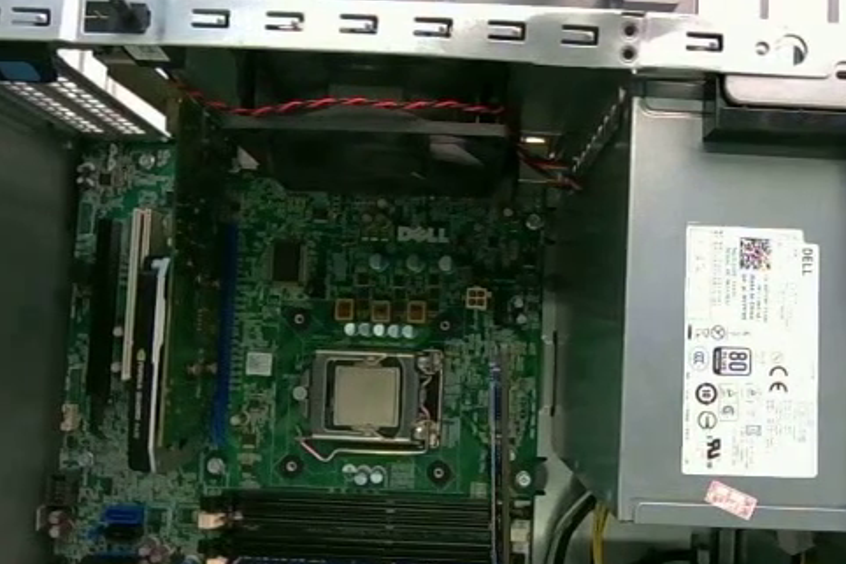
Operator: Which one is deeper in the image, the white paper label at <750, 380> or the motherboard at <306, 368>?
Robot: The motherboard
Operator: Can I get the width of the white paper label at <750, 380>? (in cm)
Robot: About 4.2 centimetres
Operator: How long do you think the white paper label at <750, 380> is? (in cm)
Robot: About 7.7 centimetres
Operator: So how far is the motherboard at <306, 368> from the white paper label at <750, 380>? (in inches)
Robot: About 8.6 inches
